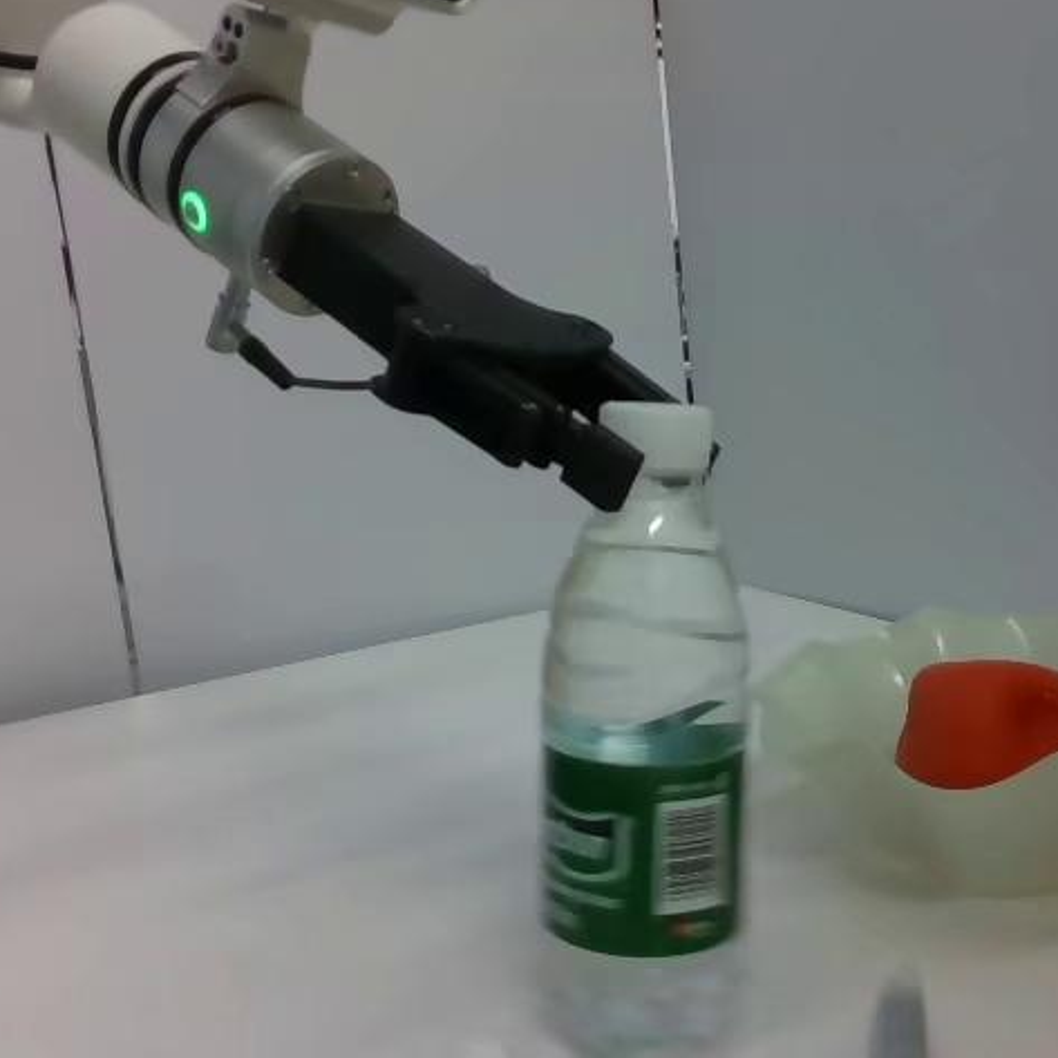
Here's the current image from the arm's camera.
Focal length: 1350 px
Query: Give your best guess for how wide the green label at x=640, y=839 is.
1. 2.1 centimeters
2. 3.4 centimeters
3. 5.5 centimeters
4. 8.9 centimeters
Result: 3.
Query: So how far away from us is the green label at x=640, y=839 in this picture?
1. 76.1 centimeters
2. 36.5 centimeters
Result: 2.
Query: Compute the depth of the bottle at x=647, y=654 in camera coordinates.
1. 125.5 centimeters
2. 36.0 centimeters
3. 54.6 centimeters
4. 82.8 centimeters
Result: 2.
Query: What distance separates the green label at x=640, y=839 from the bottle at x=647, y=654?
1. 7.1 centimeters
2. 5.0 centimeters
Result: 2.
